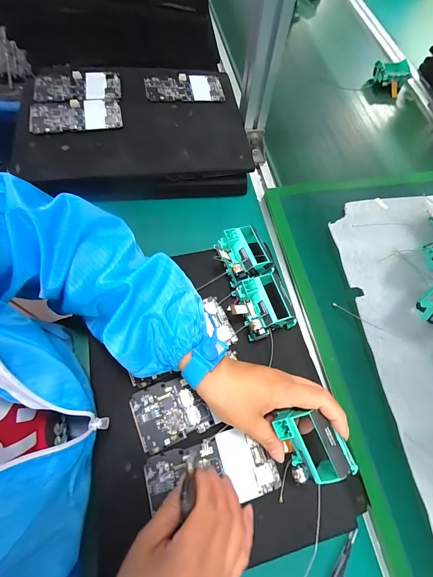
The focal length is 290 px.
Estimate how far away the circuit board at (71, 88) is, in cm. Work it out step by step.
Edge pixels: (33, 88), (120, 84)
Physical span ≈ 14.1 cm
Apparent span = √((120 - 33)² + (88 - 84)²) = 87 px
Distance from the camera = focal length · physical span / apparent span = 290 · 14.1 / 87 = 47.0 cm
